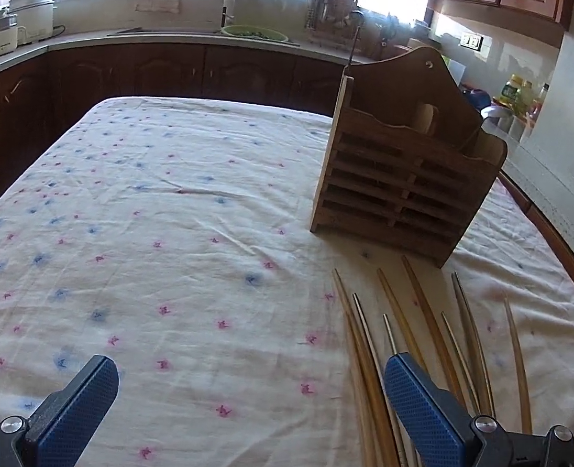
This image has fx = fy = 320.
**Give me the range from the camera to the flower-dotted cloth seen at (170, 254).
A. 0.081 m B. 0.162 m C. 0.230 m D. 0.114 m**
C

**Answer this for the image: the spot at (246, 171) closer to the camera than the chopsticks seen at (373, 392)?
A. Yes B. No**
B

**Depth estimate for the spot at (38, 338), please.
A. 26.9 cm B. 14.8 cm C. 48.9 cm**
B

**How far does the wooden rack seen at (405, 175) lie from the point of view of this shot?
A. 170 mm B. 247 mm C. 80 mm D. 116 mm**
B

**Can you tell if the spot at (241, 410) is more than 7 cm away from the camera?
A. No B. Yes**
B

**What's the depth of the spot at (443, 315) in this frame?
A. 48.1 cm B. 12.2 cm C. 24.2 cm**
C

